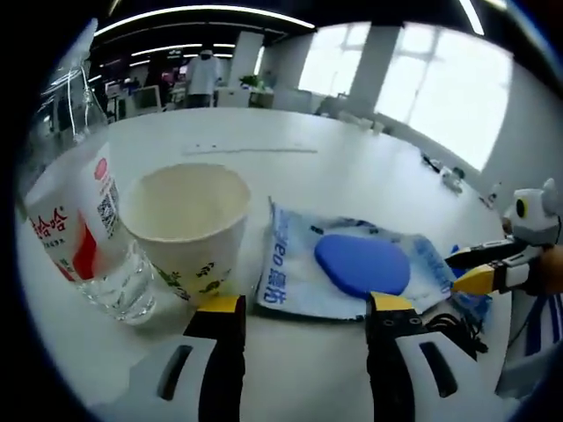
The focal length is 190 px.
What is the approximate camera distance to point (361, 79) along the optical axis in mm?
2206

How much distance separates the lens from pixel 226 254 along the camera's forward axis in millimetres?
84

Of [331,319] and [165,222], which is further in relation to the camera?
[331,319]

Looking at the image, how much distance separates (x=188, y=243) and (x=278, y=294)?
0.081 m

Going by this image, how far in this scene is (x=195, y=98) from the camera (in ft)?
5.942

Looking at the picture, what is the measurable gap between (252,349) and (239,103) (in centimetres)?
308.5

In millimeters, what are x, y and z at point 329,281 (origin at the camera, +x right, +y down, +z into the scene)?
(25, 53, 147)

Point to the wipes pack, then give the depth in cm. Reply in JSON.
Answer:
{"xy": [295, 264], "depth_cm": 15.2}

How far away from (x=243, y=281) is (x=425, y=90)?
8.878 ft

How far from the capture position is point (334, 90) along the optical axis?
2818 mm

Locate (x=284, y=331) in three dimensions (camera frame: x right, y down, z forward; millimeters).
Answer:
(-11, 80, 113)

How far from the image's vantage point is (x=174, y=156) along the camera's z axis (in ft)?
0.868

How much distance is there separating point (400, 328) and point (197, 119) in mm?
682

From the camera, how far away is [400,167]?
546mm

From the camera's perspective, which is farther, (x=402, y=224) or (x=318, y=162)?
(x=318, y=162)

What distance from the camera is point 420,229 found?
0.865ft

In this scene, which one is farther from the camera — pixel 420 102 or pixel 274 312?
pixel 420 102

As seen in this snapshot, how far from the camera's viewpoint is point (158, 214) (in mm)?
89
